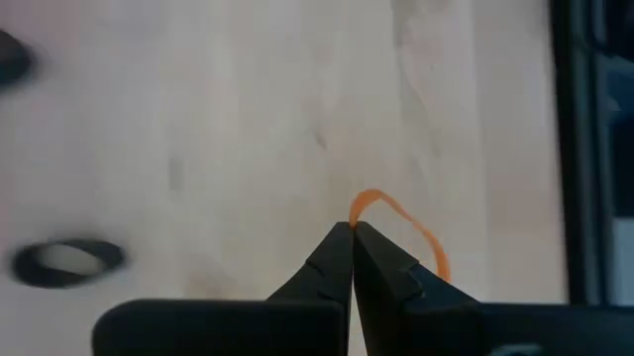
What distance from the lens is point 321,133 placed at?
189mm

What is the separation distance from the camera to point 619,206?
19.2 cm

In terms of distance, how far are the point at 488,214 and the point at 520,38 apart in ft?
0.35

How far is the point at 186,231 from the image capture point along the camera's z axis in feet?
0.62

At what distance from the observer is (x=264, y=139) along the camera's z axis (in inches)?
7.44

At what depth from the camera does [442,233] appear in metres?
0.19

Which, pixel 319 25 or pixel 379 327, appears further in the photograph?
pixel 319 25

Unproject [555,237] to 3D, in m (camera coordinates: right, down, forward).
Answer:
(0.145, 0.035, 0.195)

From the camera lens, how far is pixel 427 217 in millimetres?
193

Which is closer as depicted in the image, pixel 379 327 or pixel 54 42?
pixel 379 327

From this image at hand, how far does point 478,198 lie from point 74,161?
9.54 inches

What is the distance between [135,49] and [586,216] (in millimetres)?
287

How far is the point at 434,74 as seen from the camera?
190 millimetres

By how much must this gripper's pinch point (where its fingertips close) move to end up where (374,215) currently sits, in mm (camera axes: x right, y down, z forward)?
(23, 1, 82)

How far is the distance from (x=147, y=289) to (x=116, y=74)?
12.9 cm

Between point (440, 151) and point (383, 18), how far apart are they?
86 mm

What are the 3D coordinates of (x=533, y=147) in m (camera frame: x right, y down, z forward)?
(0.129, -0.020, 0.193)

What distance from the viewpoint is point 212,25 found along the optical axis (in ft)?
0.61

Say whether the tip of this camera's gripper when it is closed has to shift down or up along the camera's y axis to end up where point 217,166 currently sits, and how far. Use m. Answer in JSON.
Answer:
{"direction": "up", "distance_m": 0.028}

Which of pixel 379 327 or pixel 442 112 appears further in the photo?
pixel 442 112

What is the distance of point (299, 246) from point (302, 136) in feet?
0.21

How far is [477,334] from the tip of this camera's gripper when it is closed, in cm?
7.4

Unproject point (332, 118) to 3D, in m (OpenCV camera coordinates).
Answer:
(0.007, -0.037, 0.189)

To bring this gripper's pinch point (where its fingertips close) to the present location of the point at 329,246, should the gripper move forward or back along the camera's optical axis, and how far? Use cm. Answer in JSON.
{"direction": "back", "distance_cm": 2.5}

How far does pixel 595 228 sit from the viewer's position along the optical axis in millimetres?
192
